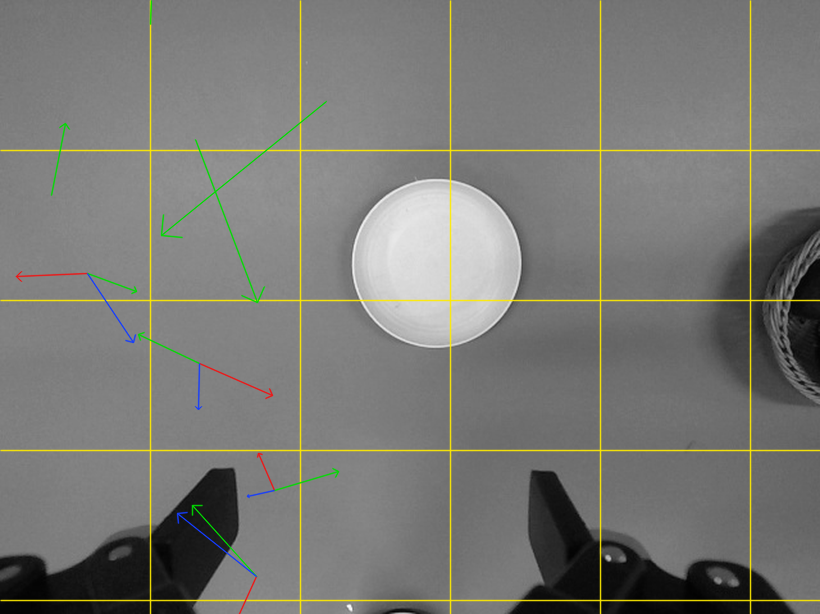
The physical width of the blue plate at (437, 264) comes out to 0.200 m.
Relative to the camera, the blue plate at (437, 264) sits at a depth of 0.605 m.
